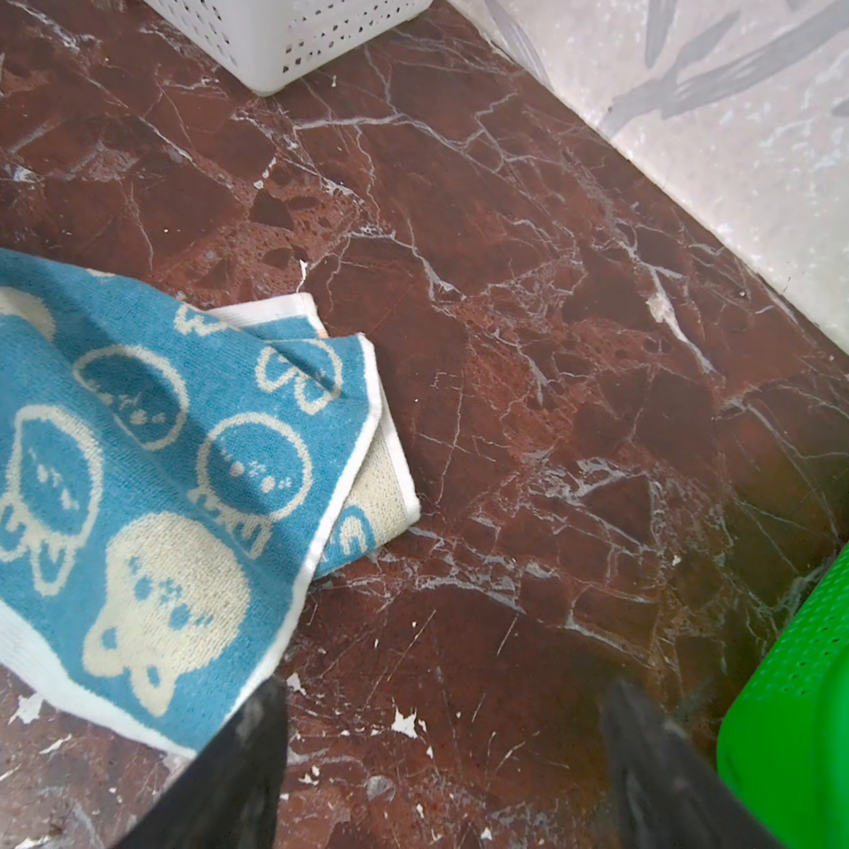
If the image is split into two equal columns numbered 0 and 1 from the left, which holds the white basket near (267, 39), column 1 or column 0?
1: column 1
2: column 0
2
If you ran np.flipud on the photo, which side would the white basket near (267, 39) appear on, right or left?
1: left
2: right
1
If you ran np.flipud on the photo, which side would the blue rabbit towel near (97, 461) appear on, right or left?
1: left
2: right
1
